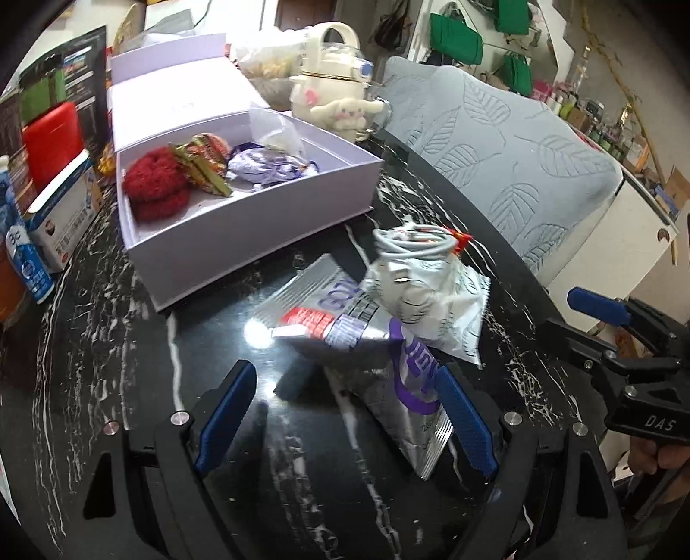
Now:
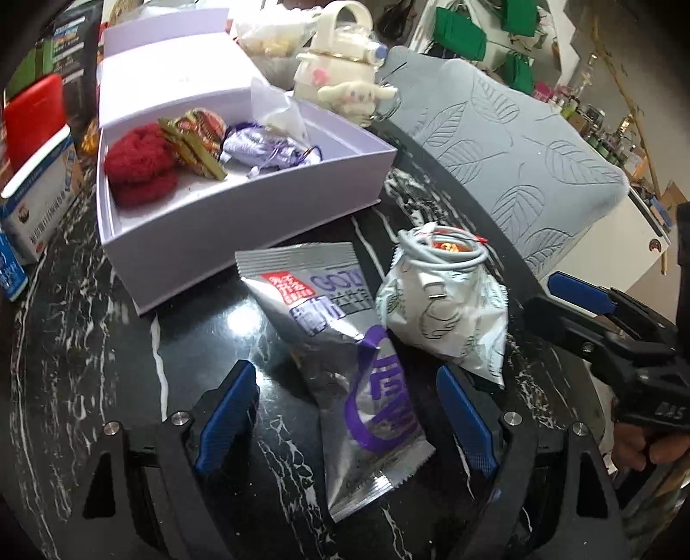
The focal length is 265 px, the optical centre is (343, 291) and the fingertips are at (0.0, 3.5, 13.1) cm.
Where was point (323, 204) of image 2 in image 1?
[320, 212]
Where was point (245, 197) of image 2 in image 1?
[249, 208]
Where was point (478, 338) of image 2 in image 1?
[452, 321]
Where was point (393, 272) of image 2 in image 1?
[372, 266]
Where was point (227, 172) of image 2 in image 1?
[232, 189]
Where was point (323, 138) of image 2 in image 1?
[319, 153]
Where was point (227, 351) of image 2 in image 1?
[238, 341]
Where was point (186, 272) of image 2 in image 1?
[200, 274]
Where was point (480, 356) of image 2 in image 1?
[455, 338]
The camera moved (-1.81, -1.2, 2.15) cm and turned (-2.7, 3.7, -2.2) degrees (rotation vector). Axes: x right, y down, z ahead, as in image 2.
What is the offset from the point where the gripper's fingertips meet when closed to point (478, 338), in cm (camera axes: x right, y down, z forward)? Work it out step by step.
Same point in image 1: (452, 321)
Lens distortion: too large to triangulate
Depth ≈ 12.5 cm
Right of the camera ≈ 7.1 cm
Down from the camera ≈ 2.5 cm
From the fingertips = (right, down, depth) − fingertips = (7.1, 2.5, 12.5) − (0.0, 3.5, 13.1) = (7.1, -1.0, -0.6) cm
Between the fingers? no
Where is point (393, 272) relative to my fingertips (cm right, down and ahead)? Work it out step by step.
Same point in image 1: (372, 266)
Lens distortion: small
With the camera's turn undone = (372, 266) rotated by (2.7, -3.7, 2.2) degrees = (356, 254)
Disparity in x = 356 − 393 = -37 px
Pixels from centre = 356 − 343 = 13 px
Depth = (focal length × move right − pixels from centre × move ahead) ÷ disparity = (265 × (-1.81) − 13 × 2.15) ÷ (-37) = (-479.65 − 27.95) ÷ (-37) = -507.6 ÷ (-37) = 13.7 cm
Right of the camera = (x − centre x) × depth ÷ focal length = (393 − 343) × 13.7 ÷ 265 = 2.6 cm
Down from the camera = (y − centre y) × depth ÷ focal length = (272 − 291) × 13.7 ÷ 265 = -1.0 cm
From the fingertips = (right, down, depth) − fingertips = (2.6, -1.0, 13.7) − (0.0, 3.5, 13.1) = (2.6, -4.5, 0.6) cm
Between the fingers? no
